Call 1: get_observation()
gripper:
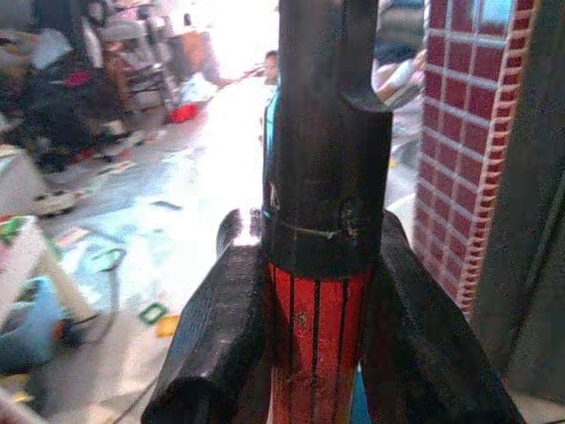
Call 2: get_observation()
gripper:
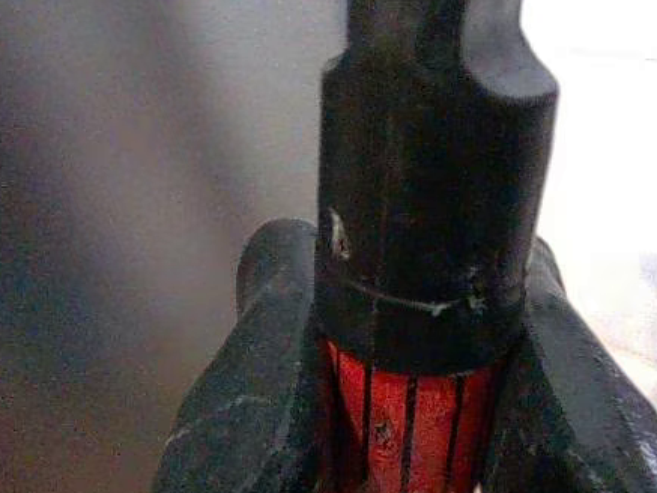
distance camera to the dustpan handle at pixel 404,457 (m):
0.071
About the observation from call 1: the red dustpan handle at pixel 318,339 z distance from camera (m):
0.071
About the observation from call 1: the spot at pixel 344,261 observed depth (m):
0.064
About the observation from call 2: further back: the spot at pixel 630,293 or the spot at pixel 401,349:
spot at pixel 630,293
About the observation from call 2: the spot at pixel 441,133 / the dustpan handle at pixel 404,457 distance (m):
0.039
